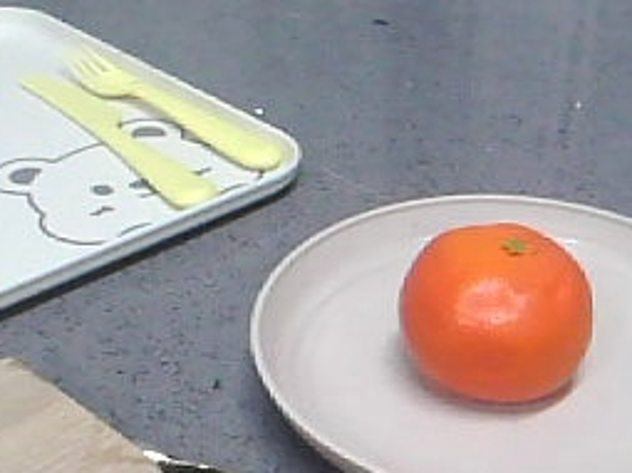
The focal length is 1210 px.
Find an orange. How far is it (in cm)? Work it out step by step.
Location: (496, 298)
Edges: (400, 313), (591, 313)
Size in the image = 591 - 400 = 191 px
True size ~ 6.9 cm
Distance = focal length * true size / size in the image = 1210 * 6.9 / 191 = 43.7 cm
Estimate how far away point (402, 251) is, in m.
0.522
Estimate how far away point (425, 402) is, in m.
0.460
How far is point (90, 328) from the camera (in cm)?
48.5
